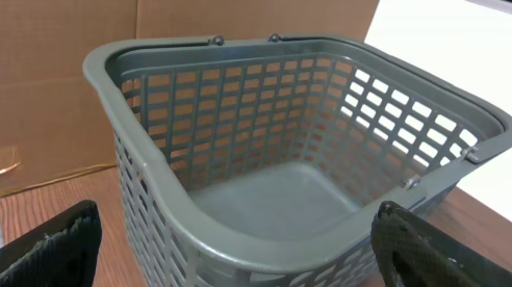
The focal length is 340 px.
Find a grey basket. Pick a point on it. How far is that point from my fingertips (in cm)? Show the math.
Where the fingertips would meet: at (231, 220), depth ≈ 9.5 cm
Grey basket: at (284, 131), depth ≈ 57.9 cm
Ahead = object depth - fingertip depth = 57.9 - 9.5 = 48.4 cm
Right of the fingertips ≈ 8.6 cm
Down from the fingertips ≈ 1.9 cm
Total distance = sqrt(ahead^2 + right^2 + down^2) = sqrt(48.4^2 + 8.6^2 + 1.9^2) = 49.2 cm
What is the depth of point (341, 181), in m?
0.58
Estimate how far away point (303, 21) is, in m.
0.68
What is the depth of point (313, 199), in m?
0.57
